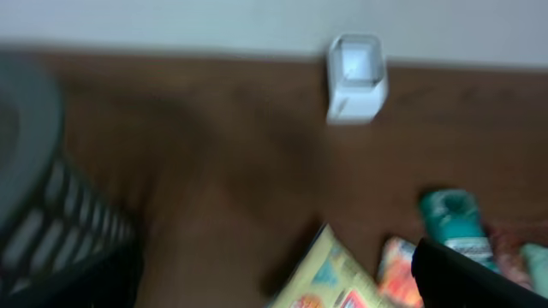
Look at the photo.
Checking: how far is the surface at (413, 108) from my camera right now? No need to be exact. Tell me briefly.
About 0.52 m from the camera.
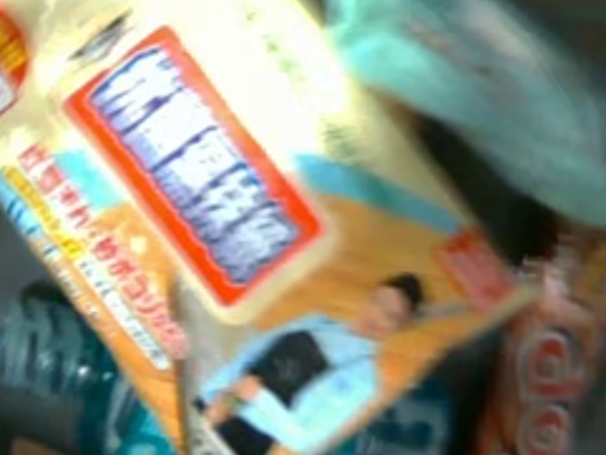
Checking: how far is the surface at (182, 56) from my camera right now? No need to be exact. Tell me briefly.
About 0.24 m from the camera.
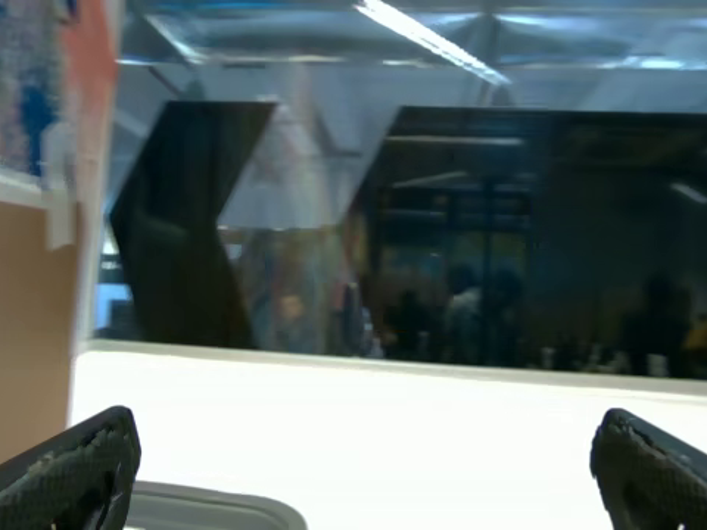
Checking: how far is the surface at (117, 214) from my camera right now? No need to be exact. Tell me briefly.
About 0.84 m from the camera.
